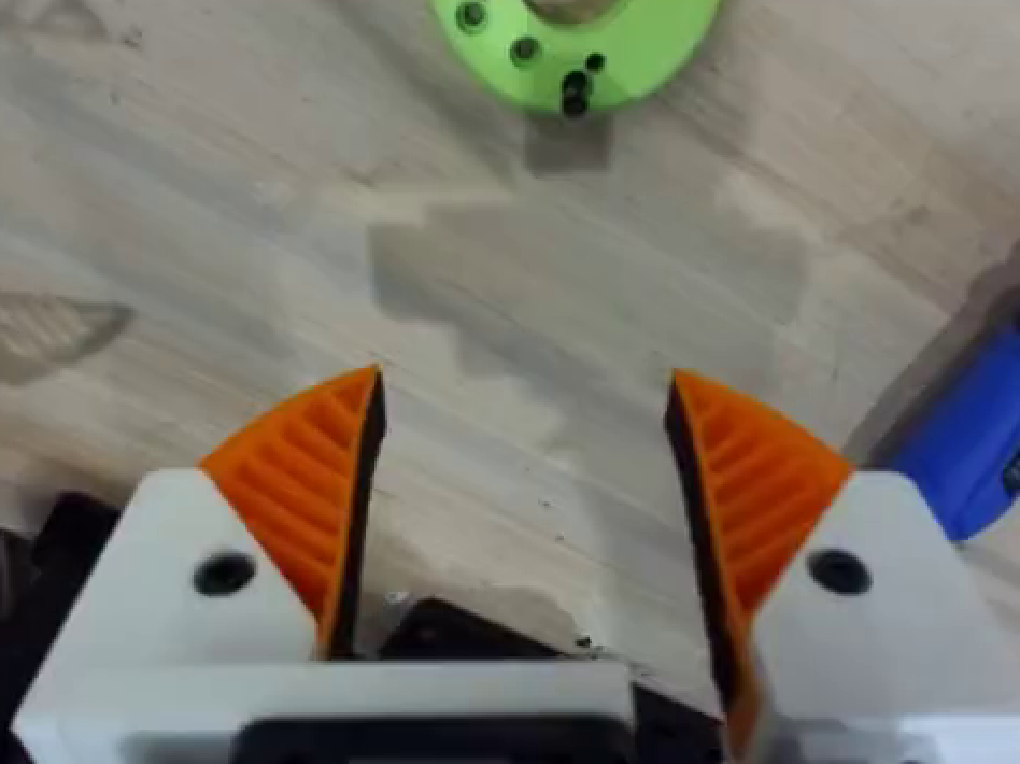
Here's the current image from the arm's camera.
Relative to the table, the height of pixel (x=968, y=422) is 3.1 centimeters.
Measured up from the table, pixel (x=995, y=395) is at 3.1 centimeters.
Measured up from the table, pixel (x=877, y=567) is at 21.7 centimeters.
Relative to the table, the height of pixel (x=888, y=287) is 0.0 centimeters.
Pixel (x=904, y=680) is 23.0 centimeters above the table.
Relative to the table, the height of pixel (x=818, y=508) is 20.6 centimeters.
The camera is 27.6 centimeters above the table.
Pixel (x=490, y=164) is 0.0 centimeters above the table.
